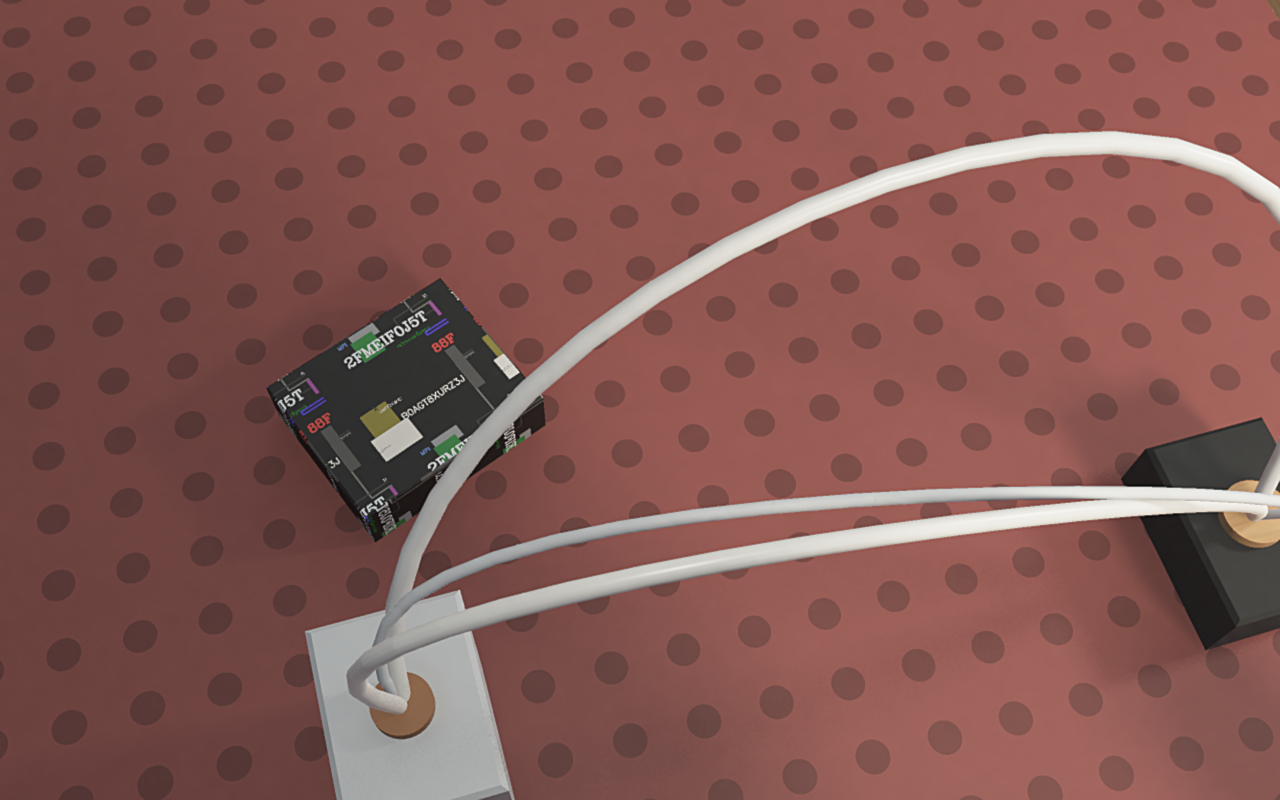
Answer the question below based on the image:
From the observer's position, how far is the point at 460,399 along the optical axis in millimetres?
568

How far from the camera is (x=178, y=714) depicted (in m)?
0.533

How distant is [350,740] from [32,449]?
24.0 centimetres

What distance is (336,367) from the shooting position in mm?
573

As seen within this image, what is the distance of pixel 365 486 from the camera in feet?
1.801

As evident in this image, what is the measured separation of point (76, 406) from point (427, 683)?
25.0 cm

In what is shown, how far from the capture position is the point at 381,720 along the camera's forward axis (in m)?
0.433

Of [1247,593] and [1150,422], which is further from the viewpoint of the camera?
[1150,422]

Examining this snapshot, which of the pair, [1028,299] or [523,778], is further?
[1028,299]

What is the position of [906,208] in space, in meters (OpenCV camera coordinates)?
(0.127, -0.091, 0.650)

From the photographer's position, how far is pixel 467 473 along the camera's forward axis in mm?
399

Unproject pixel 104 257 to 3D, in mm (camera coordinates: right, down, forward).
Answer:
(-246, -65, 628)

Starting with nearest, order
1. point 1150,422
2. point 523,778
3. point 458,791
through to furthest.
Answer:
point 458,791 < point 523,778 < point 1150,422

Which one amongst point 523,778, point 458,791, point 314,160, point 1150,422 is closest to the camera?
point 458,791

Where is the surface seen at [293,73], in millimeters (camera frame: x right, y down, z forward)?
(-172, -162, 679)

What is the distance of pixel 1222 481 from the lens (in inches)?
21.66

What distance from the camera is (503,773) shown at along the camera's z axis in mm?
433

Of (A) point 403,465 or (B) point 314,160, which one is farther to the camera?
(B) point 314,160

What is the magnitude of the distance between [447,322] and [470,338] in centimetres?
1.3

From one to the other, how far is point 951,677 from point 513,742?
0.576 ft

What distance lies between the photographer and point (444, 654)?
448mm

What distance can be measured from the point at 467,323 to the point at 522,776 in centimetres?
18.9

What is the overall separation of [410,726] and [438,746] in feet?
0.037
